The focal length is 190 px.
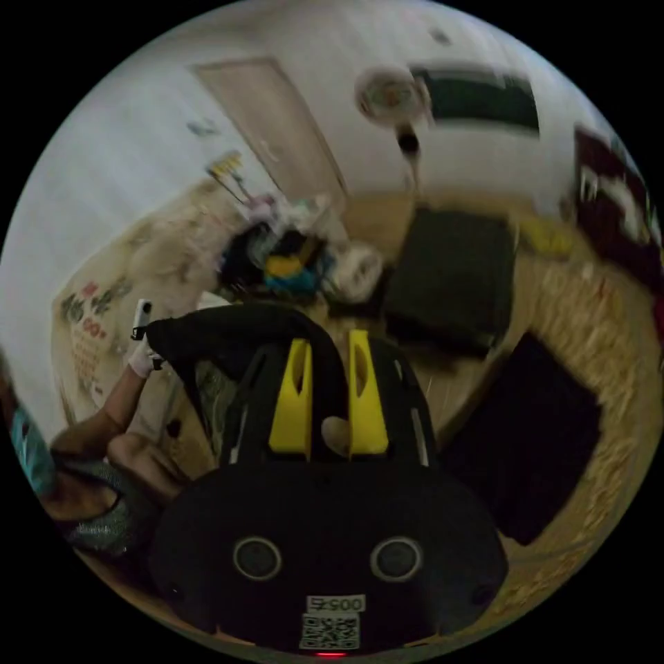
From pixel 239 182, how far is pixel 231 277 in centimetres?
109.6

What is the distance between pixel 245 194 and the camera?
4.690ft

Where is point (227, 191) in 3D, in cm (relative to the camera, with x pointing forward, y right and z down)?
(129.8, -89.1, -130.6)

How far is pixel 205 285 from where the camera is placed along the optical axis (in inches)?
54.61

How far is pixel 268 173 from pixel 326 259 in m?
1.529

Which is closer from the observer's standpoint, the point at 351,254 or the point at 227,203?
the point at 351,254

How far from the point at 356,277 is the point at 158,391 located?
69.03 inches

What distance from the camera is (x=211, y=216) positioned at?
1.248 m

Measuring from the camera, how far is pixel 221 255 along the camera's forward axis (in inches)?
54.44

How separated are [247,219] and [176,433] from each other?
192.9 centimetres

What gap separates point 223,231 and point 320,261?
105.5 cm

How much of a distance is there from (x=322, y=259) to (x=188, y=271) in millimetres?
1089

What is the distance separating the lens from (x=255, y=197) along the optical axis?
152.1 centimetres

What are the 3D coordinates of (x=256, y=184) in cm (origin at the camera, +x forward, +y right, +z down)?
(148.3, -71.0, -152.4)

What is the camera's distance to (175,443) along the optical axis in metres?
1.103

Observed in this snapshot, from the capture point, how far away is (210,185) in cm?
116.5

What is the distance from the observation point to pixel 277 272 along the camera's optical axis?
913 mm

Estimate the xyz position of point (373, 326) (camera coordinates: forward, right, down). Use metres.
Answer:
(0.842, 0.201, -0.058)

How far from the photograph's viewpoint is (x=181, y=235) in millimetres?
1104
